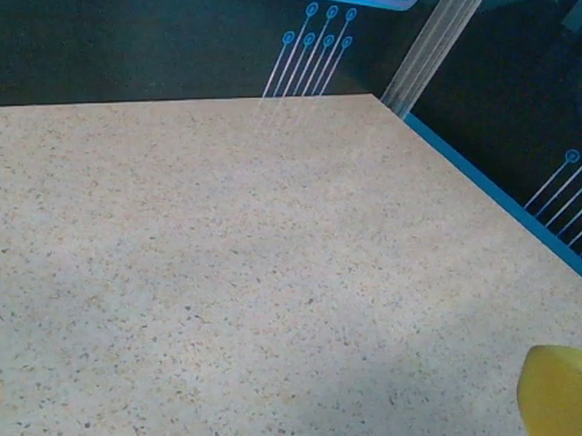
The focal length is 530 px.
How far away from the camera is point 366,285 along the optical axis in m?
0.493

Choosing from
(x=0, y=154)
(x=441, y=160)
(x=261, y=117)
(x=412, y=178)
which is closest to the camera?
(x=0, y=154)

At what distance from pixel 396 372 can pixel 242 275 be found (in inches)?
5.62

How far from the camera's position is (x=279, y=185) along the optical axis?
552mm

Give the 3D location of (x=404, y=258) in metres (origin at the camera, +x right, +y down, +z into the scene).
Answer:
(0.114, 0.040, 0.550)

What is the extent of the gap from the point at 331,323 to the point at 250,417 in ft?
0.383

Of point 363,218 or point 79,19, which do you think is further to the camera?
point 363,218

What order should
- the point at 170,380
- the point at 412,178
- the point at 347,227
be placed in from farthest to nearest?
the point at 412,178 > the point at 347,227 > the point at 170,380

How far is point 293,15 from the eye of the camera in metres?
0.615

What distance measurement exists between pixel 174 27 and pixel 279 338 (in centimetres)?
32.4

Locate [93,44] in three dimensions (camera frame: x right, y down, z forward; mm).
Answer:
(-186, -163, 473)

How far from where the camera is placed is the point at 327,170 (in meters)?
0.615

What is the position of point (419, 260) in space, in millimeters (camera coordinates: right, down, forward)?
(130, 42, 558)

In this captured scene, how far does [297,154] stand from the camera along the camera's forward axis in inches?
24.11

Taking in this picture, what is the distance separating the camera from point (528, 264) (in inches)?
25.49

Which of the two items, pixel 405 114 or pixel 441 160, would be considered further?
pixel 405 114

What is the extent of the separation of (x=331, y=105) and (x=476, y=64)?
228 mm

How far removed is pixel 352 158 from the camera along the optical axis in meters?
0.660

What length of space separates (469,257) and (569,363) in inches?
21.19

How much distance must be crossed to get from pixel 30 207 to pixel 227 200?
0.580 ft

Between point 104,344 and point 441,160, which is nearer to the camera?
point 104,344

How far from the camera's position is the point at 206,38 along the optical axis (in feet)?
1.818

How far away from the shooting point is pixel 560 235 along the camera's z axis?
751mm
